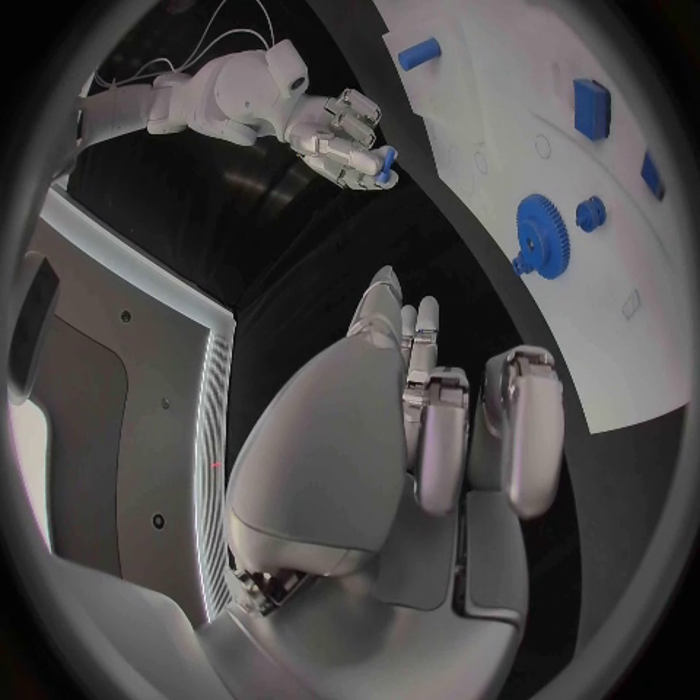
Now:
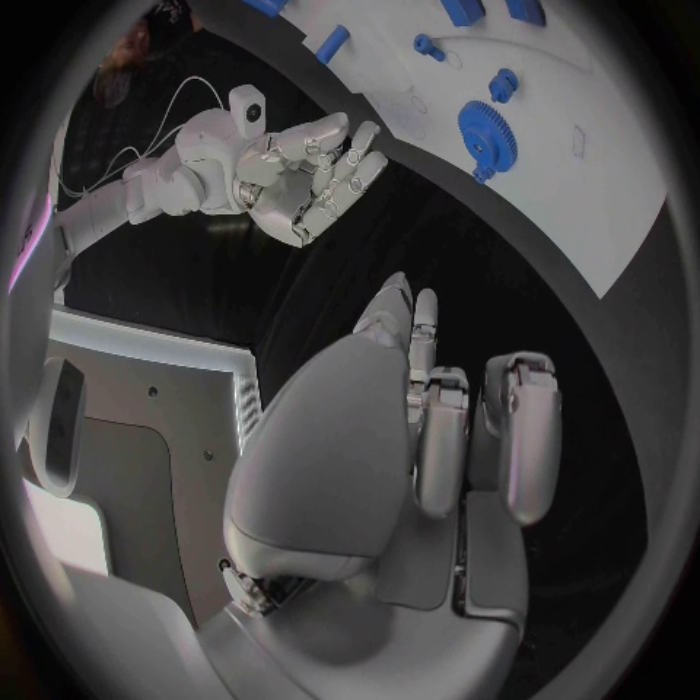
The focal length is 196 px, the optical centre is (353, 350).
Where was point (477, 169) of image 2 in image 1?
[518, 259]
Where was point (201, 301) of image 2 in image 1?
[198, 245]
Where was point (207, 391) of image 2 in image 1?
[179, 338]
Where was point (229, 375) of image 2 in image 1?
[205, 330]
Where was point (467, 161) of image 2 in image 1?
[511, 245]
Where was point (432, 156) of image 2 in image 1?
[471, 216]
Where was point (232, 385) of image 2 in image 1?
[206, 341]
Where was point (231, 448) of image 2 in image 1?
[191, 404]
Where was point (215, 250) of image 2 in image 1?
[225, 200]
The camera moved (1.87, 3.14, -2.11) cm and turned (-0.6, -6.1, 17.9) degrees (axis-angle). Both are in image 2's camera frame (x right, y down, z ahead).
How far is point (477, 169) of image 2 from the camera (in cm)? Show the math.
Same point in image 1: (518, 259)
Lens distortion: too large to triangulate
Estimated depth ~ 14.7 cm
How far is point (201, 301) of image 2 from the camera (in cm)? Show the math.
Same point in image 1: (198, 245)
Lens distortion: too large to triangulate
Estimated depth ~ 108.8 cm
